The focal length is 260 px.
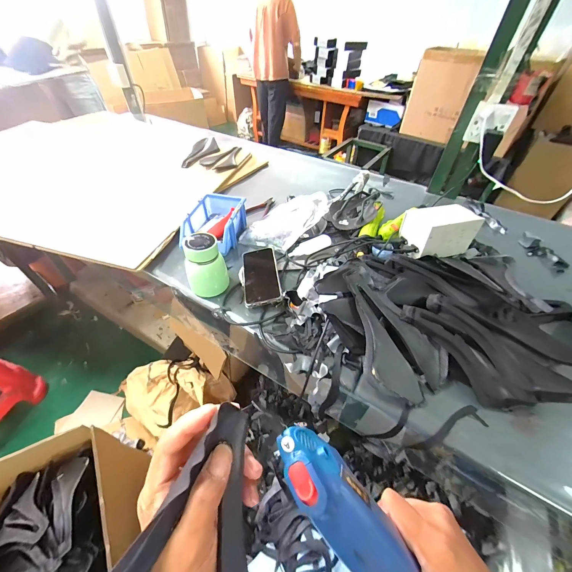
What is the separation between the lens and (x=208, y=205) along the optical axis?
0.73m

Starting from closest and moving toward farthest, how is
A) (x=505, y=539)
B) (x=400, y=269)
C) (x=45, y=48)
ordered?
1. (x=400, y=269)
2. (x=505, y=539)
3. (x=45, y=48)

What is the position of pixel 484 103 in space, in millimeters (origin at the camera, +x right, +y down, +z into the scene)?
(508, -469, 678)

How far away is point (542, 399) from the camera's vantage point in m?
0.40

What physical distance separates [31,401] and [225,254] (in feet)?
4.35

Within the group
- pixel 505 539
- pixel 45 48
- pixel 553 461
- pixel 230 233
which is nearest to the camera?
pixel 553 461

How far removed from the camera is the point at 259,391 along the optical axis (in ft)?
3.37

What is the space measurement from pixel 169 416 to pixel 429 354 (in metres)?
0.95

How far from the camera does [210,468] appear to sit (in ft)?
0.56

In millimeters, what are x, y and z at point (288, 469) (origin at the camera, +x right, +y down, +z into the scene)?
(1, 129, 185)

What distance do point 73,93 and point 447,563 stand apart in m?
2.65

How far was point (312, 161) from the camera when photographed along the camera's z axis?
1001mm

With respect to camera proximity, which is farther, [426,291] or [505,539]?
[505,539]

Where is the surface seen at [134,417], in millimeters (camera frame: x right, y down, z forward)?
(-650, 564, 1134)

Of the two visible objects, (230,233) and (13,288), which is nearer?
(230,233)

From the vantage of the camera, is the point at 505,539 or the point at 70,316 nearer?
the point at 505,539

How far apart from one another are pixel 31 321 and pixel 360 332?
1.83 meters

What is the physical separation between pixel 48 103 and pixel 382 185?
2.03 m

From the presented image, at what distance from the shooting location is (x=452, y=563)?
18.3cm

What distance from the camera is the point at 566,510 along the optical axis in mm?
350

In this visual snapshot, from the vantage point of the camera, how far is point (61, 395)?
4.295 feet

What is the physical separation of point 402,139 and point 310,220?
214.1 centimetres

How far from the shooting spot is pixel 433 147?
211.1 cm
